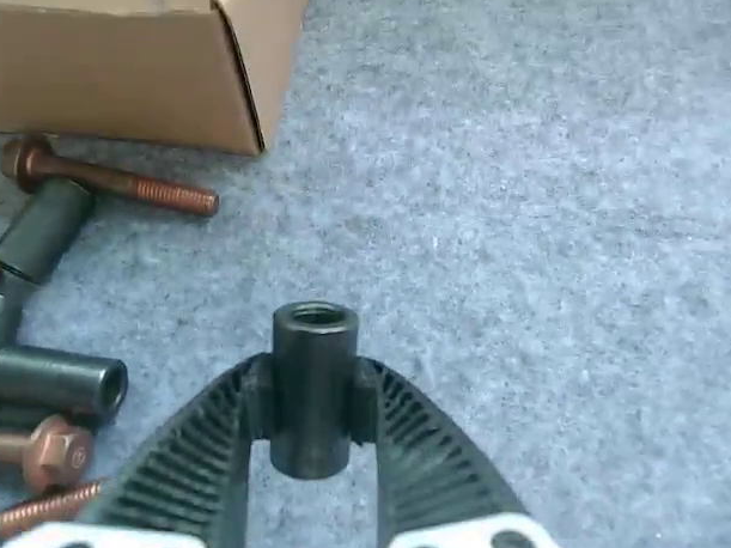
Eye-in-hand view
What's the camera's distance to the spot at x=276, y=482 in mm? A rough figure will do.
149 millimetres.
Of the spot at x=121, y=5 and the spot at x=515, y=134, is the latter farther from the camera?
yes
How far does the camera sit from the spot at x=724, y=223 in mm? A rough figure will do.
The spot at x=724, y=223 sits about 181 millimetres away.
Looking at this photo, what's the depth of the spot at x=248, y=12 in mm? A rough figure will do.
Looks like 148 millimetres.
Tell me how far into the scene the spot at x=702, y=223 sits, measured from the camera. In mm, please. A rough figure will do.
Roughly 181 millimetres.
